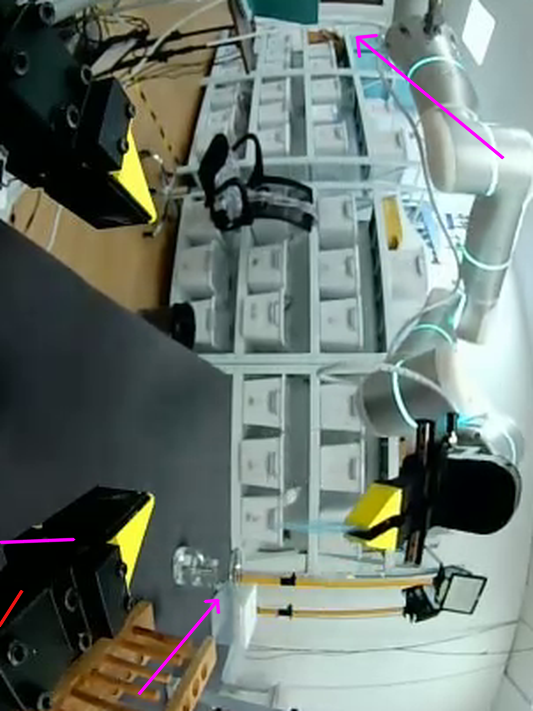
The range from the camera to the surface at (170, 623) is 0.39 m.
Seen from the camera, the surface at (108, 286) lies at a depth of 1.63 m.
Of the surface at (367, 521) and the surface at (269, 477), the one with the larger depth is the surface at (269, 477).
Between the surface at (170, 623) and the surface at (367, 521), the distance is 0.36 m.
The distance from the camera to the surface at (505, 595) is 1.94 m.
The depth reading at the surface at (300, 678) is 1.97 m.
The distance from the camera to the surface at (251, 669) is 2.02 m.
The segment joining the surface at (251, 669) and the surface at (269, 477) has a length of 1.70 m.
